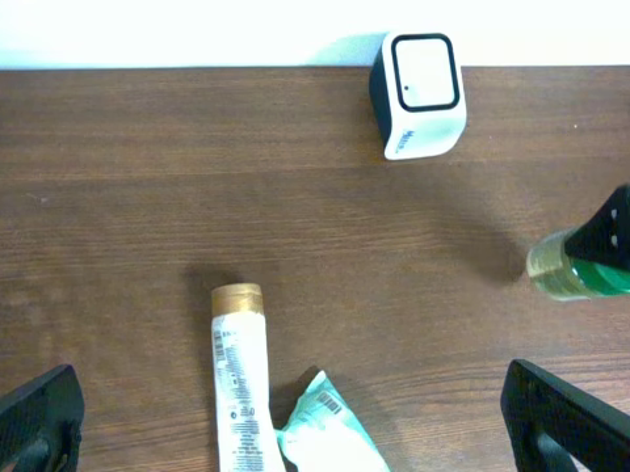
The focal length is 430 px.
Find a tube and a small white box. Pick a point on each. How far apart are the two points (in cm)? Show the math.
Tube: at (248, 450), depth: about 34.7 cm
Small white box: at (415, 74), depth: about 45.8 cm
Gap across the image: about 38.9 cm
Depth gap = 45.8 - 34.7 = 11.1 cm
Total distance = sqrt(gap across the image^2 + depth gap^2) = sqrt(38.9^2 + 11.1^2) = 40.5 cm
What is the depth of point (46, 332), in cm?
39.4
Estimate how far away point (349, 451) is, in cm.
35.8
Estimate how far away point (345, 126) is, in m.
0.516
